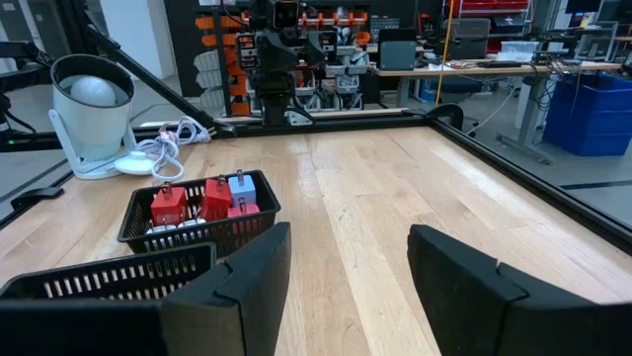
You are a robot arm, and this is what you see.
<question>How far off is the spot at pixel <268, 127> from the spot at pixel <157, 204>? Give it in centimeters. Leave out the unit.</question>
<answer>42.0</answer>
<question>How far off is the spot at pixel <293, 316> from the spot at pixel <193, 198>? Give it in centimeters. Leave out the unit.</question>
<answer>20.2</answer>
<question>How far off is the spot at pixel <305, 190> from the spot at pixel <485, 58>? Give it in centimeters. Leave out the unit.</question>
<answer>318.6</answer>
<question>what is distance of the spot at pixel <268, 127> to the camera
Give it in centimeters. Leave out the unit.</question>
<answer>72.7</answer>
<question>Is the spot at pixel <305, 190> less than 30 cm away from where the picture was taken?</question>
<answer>No.</answer>
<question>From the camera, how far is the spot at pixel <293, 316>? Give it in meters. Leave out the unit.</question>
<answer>0.270</answer>
